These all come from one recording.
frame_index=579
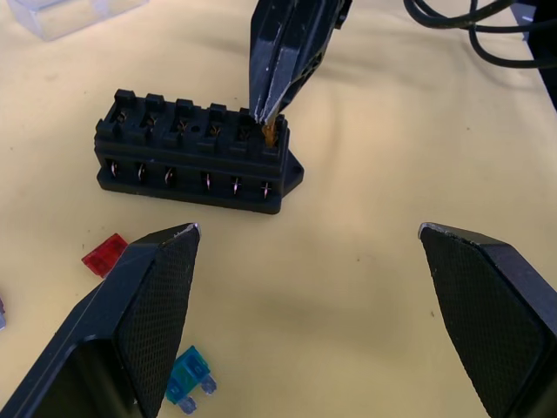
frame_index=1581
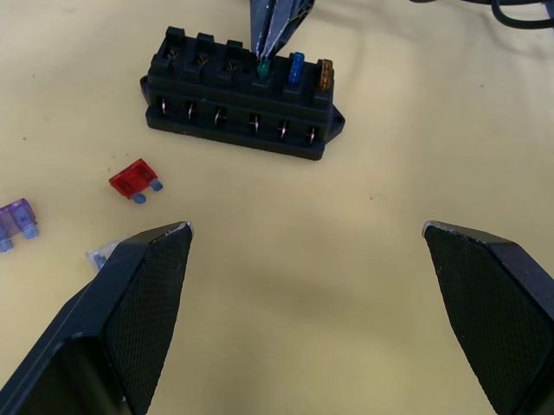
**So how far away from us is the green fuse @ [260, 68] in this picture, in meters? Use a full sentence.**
The green fuse @ [260, 68] has a depth from the camera of 0.171 m.

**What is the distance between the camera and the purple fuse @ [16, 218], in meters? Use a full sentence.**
The purple fuse @ [16, 218] appears at a camera distance of 0.154 m.

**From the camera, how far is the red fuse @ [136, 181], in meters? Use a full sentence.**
Relative to the camera, the red fuse @ [136, 181] sits at a depth of 0.168 m.

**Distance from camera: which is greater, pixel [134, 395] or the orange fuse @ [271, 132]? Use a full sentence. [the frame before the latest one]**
Between pixel [134, 395] and the orange fuse @ [271, 132], the greater distance from the camera belongs to the orange fuse @ [271, 132].

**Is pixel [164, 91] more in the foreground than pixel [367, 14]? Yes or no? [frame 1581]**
Yes.

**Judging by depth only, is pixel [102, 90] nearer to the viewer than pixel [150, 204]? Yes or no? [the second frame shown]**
No.

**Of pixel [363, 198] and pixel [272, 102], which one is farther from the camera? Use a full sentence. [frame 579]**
Of pixel [272, 102] and pixel [363, 198], the one farther from the camera is pixel [363, 198].

